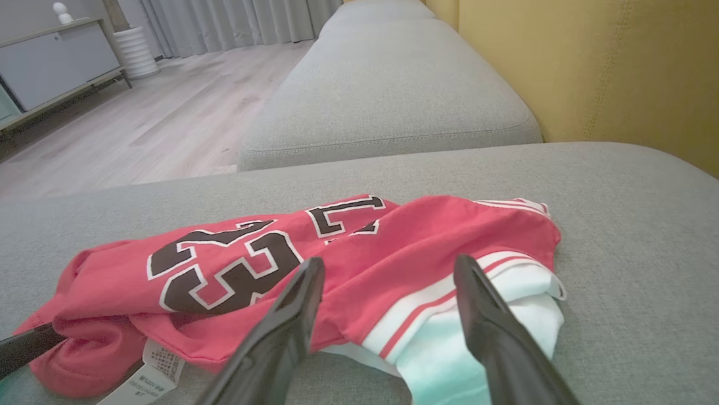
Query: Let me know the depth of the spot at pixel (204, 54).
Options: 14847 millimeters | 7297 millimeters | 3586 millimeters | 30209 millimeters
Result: 3586 millimeters
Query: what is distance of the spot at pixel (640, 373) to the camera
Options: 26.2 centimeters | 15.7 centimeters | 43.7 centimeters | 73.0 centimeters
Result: 15.7 centimeters
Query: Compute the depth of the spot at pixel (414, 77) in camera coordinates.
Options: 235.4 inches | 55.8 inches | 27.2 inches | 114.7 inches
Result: 27.2 inches
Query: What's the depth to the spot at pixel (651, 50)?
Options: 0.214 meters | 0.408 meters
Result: 0.408 meters
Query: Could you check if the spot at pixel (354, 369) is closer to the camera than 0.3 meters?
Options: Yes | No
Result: Yes
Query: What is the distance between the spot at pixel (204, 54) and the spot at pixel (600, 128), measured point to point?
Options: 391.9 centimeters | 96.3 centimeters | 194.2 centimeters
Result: 391.9 centimeters
